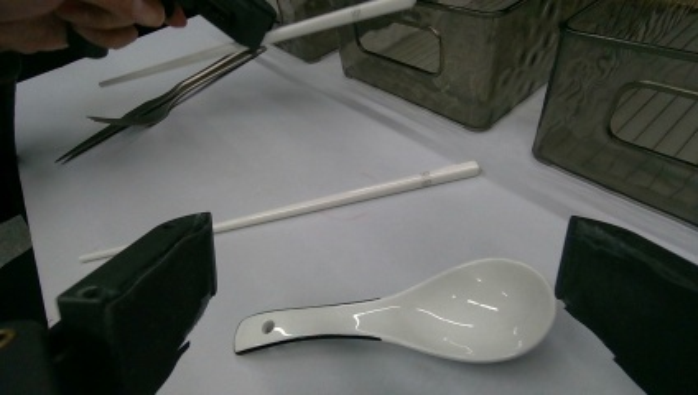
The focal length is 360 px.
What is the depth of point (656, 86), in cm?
14.9
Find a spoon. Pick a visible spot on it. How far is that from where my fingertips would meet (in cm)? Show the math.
Where the fingertips would meet: at (376, 218), depth ≈ 11.2 cm
Spoon: at (428, 316), depth ≈ 15.1 cm
Ahead = object depth - fingertip depth = 15.1 - 11.2 = 3.9 cm
Right of the fingertips ≈ 2.5 cm
Down from the fingertips ≈ 4.4 cm
Distance = √(ahead² + right² + down²) = √(3.9² + 2.5² + 4.4²) = 6.4 cm
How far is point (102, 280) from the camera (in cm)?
5.9
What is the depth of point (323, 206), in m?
0.212
